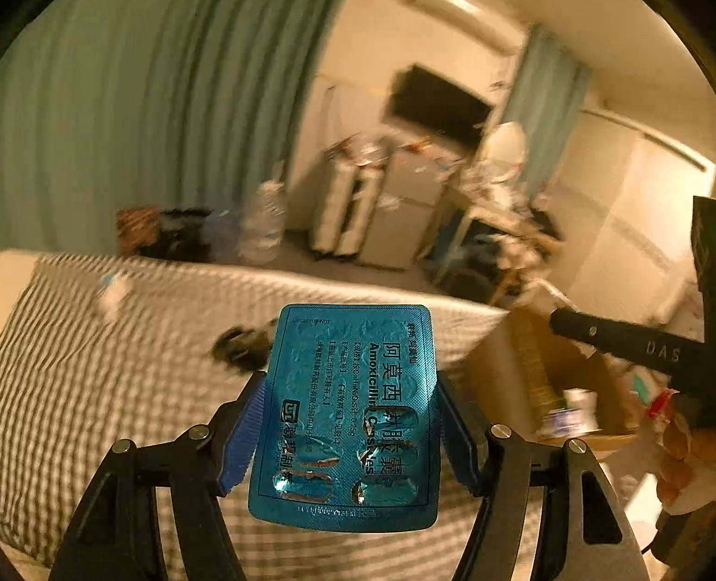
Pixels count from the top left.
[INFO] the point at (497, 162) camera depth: 1888 mm.
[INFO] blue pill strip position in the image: (348, 416)
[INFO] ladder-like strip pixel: Ladder-like strip not visible.
